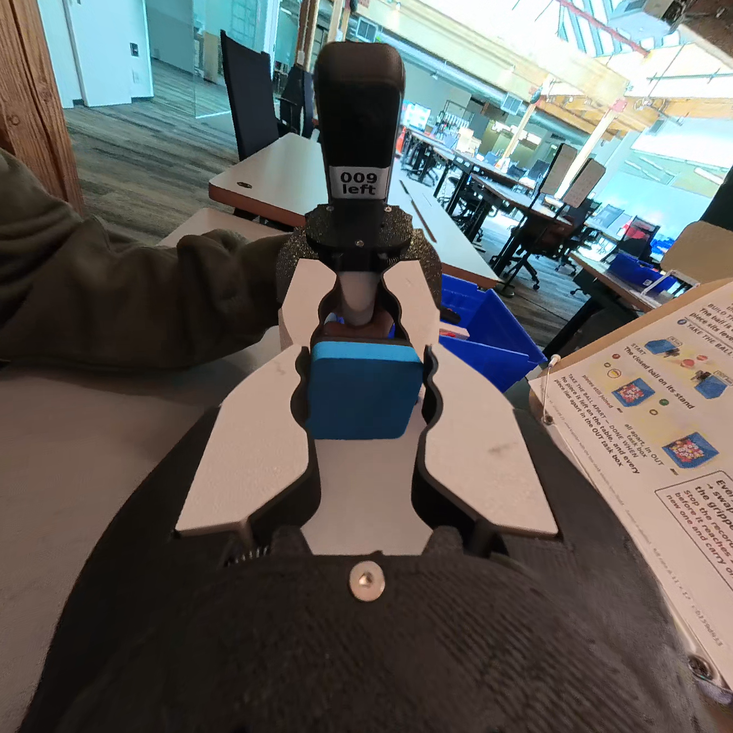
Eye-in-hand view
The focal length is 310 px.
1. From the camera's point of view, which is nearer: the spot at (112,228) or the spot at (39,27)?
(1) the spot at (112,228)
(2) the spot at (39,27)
2
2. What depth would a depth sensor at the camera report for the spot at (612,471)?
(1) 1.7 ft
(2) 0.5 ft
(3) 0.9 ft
3
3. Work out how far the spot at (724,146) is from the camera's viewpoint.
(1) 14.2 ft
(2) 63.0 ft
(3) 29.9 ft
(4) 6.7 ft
1
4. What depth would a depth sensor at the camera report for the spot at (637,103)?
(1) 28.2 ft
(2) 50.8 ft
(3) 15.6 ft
3
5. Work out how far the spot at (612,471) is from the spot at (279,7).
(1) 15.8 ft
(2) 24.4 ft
2
